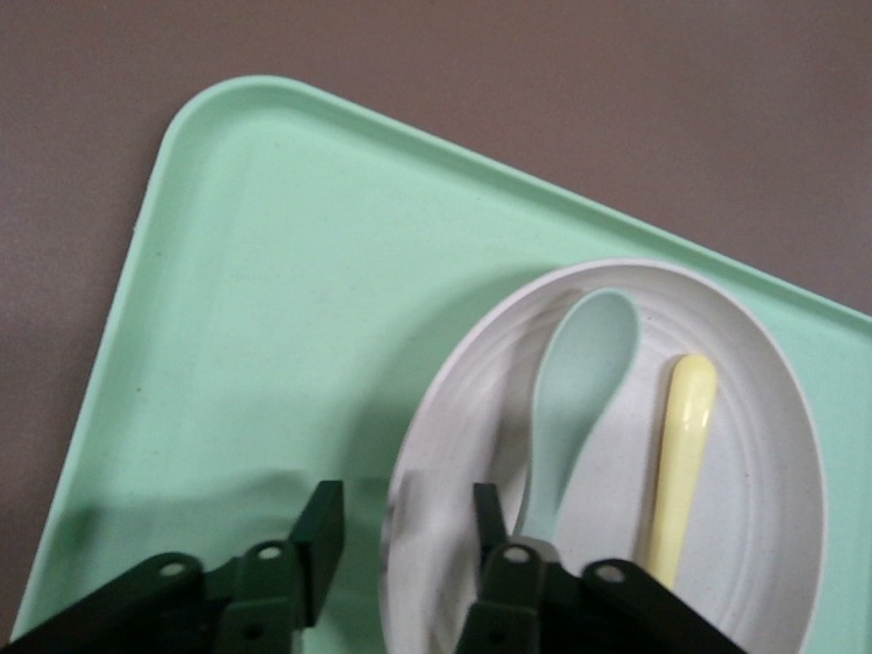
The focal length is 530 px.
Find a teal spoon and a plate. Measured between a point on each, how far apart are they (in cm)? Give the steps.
Teal spoon: at (592, 348), depth ≈ 18.6 cm
Plate: at (752, 555), depth ≈ 21.9 cm
Gap across the image ≈ 11.7 cm
Depth gap = 21.9 - 18.6 = 3.3 cm
Straight-line distance = sqrt(gap across the image^2 + depth gap^2) = sqrt(11.7^2 + 3.3^2) = 12.2 cm
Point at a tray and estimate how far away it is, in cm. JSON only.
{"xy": [322, 245], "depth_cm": 17.5}
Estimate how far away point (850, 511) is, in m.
0.27
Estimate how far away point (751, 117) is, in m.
0.27
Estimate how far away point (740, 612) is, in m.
0.21
